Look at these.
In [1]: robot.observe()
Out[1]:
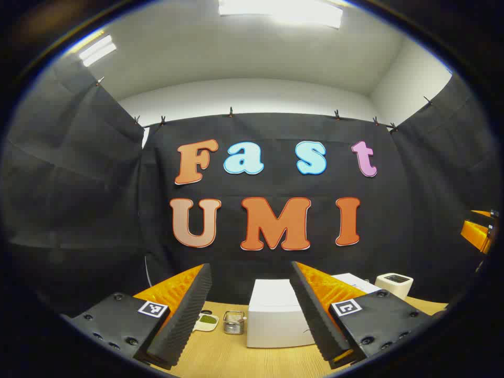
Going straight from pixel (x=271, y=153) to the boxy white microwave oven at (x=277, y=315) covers 35 inches.
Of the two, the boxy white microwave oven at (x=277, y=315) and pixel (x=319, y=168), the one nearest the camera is the boxy white microwave oven at (x=277, y=315).
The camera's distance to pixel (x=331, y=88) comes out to 79 inches.
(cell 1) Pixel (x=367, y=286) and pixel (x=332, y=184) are 25 inches apart.
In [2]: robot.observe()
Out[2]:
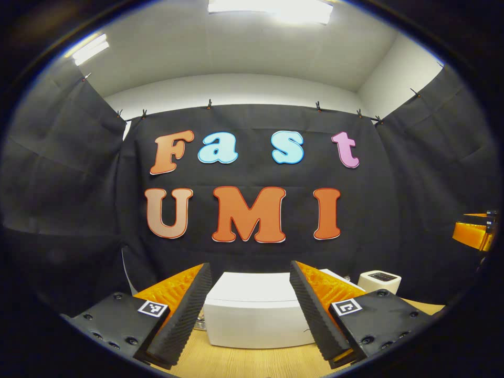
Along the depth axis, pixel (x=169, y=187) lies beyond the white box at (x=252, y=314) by 22 inches.
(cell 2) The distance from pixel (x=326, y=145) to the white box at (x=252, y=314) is 40 inches.
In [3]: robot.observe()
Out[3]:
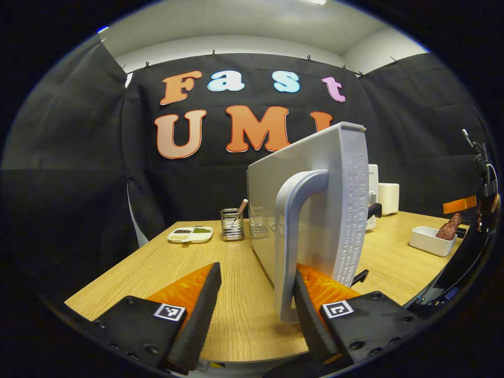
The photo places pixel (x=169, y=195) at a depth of 35 inches.
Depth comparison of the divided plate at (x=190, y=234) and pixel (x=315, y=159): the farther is the divided plate at (x=190, y=234).
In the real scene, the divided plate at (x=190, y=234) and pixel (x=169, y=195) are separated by 17 inches, point to point.
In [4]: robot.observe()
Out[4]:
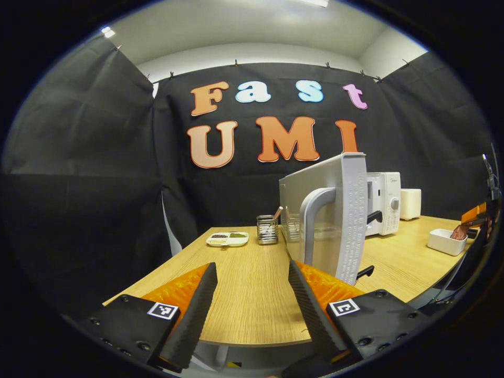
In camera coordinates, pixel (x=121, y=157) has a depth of 25 inches.
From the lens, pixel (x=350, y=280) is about 5 inches away.
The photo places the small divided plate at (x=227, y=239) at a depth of 24 inches.
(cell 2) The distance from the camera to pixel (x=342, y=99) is 77 inches.
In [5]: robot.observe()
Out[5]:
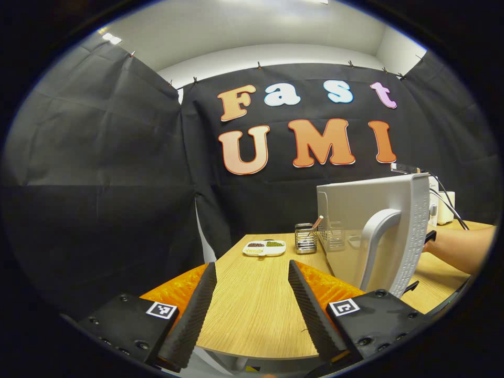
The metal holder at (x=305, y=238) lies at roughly 22 inches from the camera.
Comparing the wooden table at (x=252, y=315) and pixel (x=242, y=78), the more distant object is pixel (x=242, y=78).
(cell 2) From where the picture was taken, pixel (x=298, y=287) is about 5 inches away.
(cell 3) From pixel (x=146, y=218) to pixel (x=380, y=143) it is 66 inches.
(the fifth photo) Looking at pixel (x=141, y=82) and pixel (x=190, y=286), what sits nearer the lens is pixel (x=190, y=286).
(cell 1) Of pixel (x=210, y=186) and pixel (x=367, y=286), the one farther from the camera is pixel (x=210, y=186).
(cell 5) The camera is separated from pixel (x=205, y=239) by 41 inches.
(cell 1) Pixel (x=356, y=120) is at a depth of 41 inches.
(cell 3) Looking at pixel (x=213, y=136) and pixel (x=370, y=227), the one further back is pixel (x=213, y=136).
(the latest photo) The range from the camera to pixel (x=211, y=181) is 41 inches.
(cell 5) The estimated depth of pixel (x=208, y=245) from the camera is 42 inches.
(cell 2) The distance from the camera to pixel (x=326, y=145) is 36 inches.
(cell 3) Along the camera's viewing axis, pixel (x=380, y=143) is 36 inches out.
